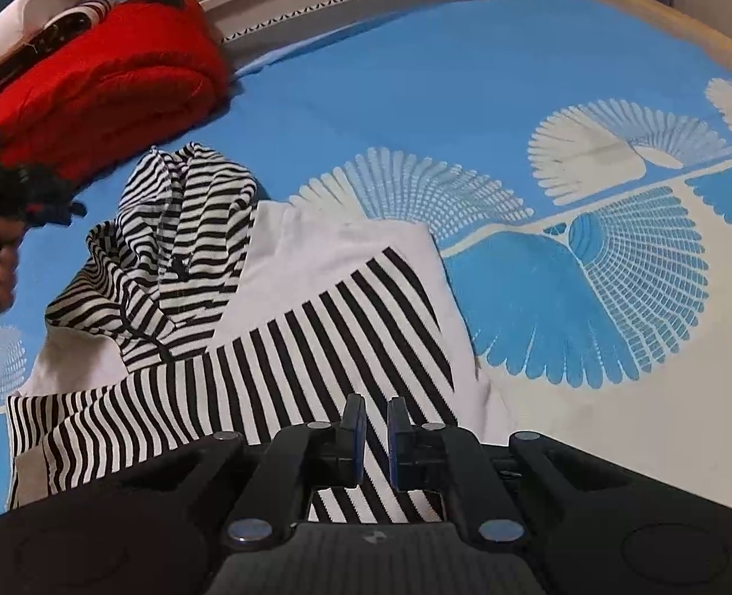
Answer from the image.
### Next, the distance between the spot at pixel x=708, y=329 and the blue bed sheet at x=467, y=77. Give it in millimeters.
~450 mm

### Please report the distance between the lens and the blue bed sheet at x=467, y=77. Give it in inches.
~20.7 in

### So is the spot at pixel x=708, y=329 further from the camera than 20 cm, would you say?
yes

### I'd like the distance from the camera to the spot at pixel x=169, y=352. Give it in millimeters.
~353 mm

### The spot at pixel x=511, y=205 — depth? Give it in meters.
~0.363 m

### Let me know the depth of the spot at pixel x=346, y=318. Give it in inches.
~12.7 in

